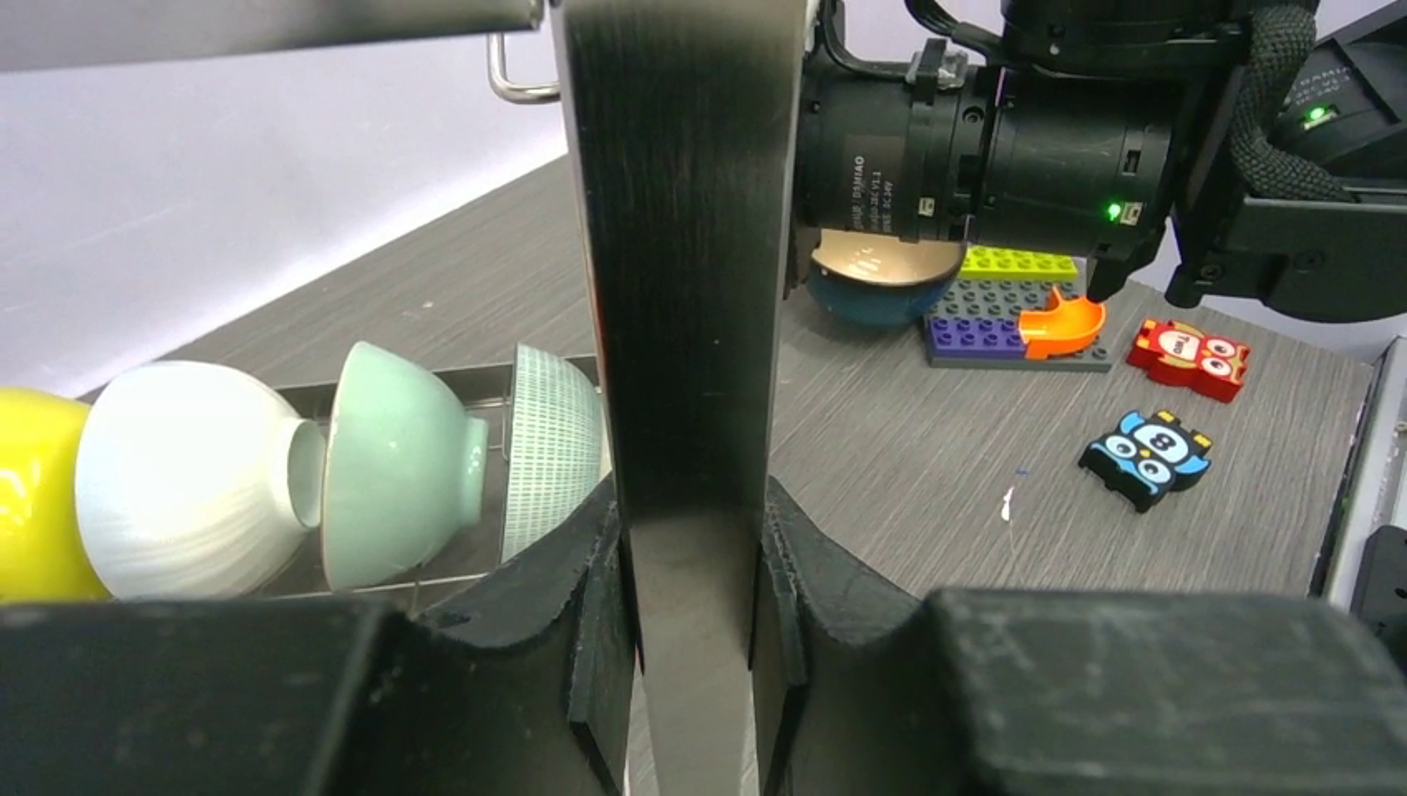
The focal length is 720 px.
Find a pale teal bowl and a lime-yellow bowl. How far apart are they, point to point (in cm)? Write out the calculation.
Pale teal bowl: pixel (407, 446), depth ~ 31.7 cm
Lime-yellow bowl: pixel (45, 571), depth ~ 27.4 cm
Offset in the image plane ~ 13.1 cm
Depth offset = 31.7 - 27.4 = 4.3 cm
Total distance = sqrt(offset in the image plane**2 + depth offset**2) = sqrt(13.1**2 + 4.3**2) = 13.8 cm
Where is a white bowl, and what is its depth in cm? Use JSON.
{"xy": [198, 485], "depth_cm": 28.9}
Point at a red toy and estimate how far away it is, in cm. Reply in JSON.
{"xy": [1193, 360], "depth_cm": 49.1}
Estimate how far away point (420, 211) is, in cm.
68.1
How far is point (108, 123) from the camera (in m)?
0.476
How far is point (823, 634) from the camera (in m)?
0.065
